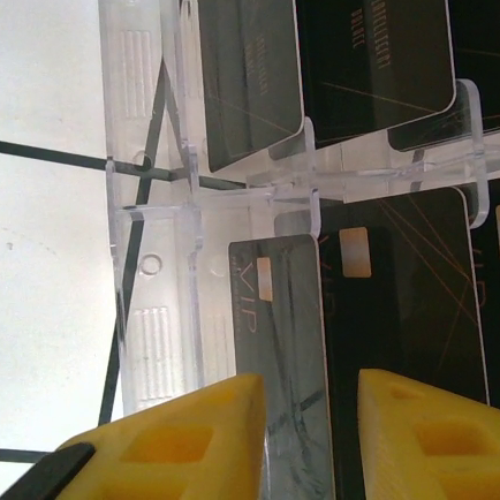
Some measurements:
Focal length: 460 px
If you're looking at the cards @ x=370, y=40 in the image and want to look at the card @ x=292, y=340 next, which way do you shift your gaze, left or right?

left

Which half, top or bottom, does the rack @ x=152, y=294 occupy after the frame is given a three-quarter turn clockwise?

bottom

If the card @ x=292, y=340 were pushed toward the left edge of the photo, would it get horizontally farther from the cards @ x=370, y=40?

yes

If you stood in front of the camera looking at it, would the rack @ x=152, y=294 be on your left?

no

In a Cartesian frame with y pointing up over the image, would subtracting the y of the cards @ x=370, y=40 from the y of the card @ x=292, y=340 give a negative or positive number?

negative

